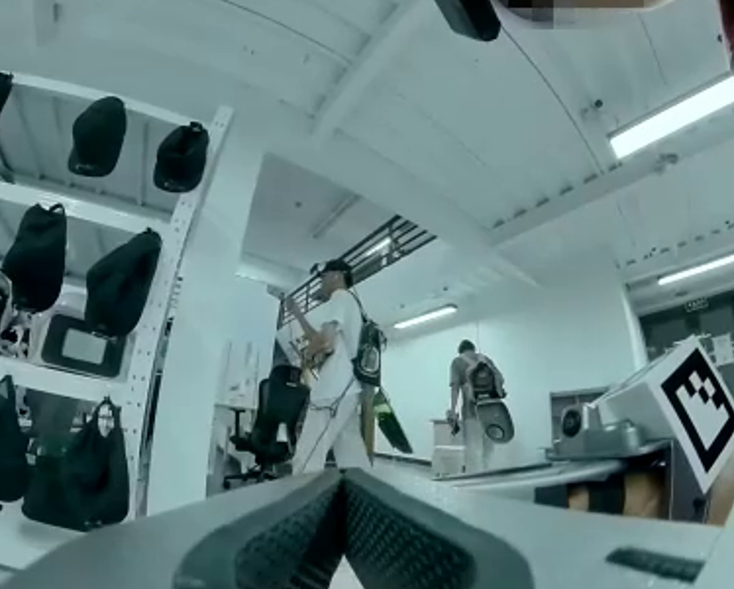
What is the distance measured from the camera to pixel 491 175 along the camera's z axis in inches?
94.02

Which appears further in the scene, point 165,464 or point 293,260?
point 293,260

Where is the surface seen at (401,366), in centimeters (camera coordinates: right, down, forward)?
(60.9, 123.6, 504.1)

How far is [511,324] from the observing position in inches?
150.01

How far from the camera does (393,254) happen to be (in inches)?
163.10

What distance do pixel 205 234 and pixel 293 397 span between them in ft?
5.49

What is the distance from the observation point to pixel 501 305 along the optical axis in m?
4.01

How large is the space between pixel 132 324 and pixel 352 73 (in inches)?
69.54

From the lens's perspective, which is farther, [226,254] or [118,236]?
[226,254]

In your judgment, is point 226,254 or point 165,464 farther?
point 226,254

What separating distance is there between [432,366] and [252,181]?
3.92 metres

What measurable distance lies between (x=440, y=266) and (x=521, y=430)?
2277 millimetres

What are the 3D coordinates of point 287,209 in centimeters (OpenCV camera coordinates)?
(-100.9, -112.2, 370.6)

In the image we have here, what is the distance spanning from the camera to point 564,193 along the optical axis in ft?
8.13

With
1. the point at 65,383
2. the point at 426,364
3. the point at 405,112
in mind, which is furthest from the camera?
the point at 426,364

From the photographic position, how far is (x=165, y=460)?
0.82 metres

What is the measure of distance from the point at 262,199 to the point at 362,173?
1.88m

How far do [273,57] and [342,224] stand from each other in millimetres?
2554

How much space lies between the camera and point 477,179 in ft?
8.01

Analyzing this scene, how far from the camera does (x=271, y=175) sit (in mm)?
3155

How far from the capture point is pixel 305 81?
5.544ft

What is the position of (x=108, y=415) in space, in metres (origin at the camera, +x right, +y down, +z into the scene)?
(-0.541, 0.246, 0.456)

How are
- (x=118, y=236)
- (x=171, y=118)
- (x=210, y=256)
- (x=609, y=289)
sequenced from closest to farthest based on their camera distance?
(x=118, y=236) < (x=171, y=118) < (x=210, y=256) < (x=609, y=289)
